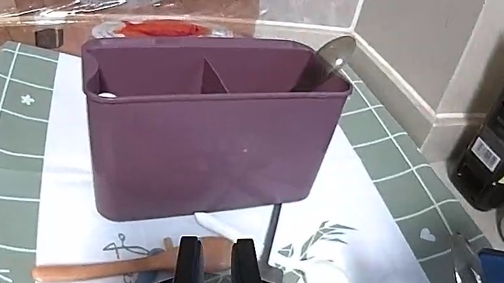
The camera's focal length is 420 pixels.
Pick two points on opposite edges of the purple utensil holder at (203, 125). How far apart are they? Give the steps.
Actual size ≈ 13.4 cm
Opposite edges: (213, 39), (227, 209)
Size in the image = √((227 - 213)² + (209 - 39)²) = 171 px
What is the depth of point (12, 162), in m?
0.32
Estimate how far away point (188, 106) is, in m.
0.26
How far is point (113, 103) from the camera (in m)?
0.24
